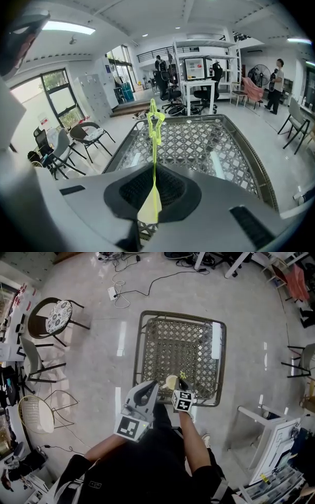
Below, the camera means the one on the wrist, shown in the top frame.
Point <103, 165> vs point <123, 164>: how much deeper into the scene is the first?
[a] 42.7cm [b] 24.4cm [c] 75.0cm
c
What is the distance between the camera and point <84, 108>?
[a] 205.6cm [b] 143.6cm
a
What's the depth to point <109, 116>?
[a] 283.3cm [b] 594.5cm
a
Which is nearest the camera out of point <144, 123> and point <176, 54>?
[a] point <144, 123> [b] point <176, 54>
a
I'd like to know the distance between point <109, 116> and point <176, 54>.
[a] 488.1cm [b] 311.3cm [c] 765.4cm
b
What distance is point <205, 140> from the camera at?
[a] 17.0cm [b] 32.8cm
b
